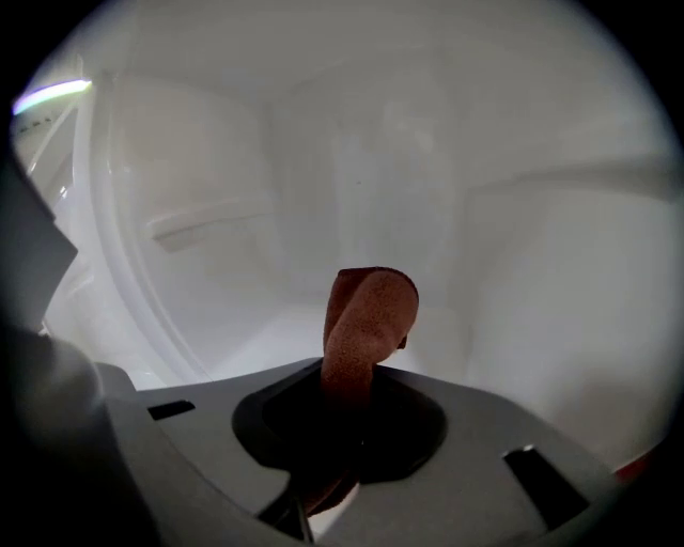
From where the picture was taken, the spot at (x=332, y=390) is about 81mm away.
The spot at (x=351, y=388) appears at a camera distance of 80mm.
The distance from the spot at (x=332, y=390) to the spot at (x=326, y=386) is 4mm.
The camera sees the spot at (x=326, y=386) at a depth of 81mm.
